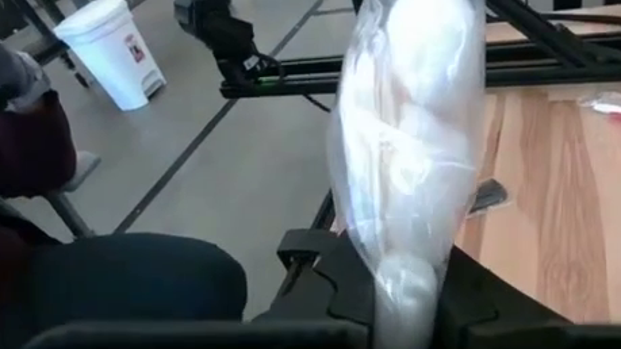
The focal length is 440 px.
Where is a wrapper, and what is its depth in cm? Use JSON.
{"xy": [405, 135], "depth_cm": 8.3}
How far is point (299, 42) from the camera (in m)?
2.83
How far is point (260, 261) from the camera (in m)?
1.52
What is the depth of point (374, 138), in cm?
8.5
